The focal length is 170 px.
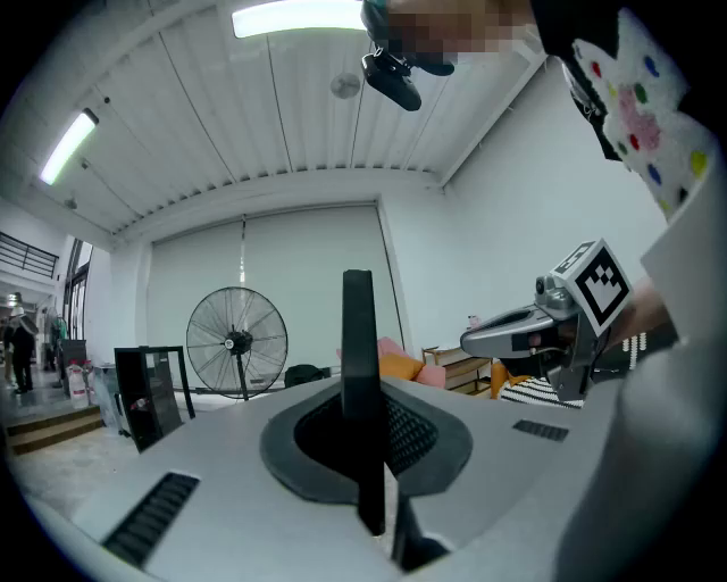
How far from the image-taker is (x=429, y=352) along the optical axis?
158.0cm

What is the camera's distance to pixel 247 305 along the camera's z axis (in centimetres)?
112.7

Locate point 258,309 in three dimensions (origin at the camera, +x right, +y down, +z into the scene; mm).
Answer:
(-784, 127, 1172)

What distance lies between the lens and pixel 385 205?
1.888 metres

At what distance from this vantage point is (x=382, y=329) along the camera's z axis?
1.903m

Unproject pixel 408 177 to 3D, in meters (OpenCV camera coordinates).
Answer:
(0.577, -1.455, 1.891)

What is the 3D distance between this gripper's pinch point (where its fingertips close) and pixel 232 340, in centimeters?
131.3

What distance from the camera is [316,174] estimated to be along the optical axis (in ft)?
5.716

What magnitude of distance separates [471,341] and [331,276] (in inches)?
71.71

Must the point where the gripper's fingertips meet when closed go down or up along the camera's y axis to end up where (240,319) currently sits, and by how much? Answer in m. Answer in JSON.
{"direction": "down", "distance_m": 0.144}

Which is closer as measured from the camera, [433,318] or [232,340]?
[232,340]

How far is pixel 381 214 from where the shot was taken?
2.016m

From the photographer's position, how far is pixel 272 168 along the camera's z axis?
64.90 inches

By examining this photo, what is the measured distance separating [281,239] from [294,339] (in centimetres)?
117.7

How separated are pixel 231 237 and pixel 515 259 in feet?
10.443

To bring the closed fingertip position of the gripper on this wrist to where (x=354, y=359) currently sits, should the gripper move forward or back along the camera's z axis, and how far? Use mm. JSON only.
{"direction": "back", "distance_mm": 24}

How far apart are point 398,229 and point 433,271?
0.622 meters

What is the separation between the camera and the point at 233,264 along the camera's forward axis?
176.7 cm

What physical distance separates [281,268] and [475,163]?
2.550 metres

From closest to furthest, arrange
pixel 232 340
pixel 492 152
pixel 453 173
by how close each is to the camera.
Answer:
pixel 232 340 < pixel 492 152 < pixel 453 173

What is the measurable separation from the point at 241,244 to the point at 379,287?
69.64 inches

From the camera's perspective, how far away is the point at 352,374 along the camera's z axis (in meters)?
0.083

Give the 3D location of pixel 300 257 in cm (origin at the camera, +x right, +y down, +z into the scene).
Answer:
(-71.6, -40.9, 188.9)

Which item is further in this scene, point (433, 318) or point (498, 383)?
point (433, 318)

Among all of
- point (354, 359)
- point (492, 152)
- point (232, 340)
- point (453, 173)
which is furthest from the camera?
point (453, 173)

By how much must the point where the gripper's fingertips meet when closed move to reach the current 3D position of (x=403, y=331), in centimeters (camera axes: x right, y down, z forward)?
(45.5, 38.0, 176.3)
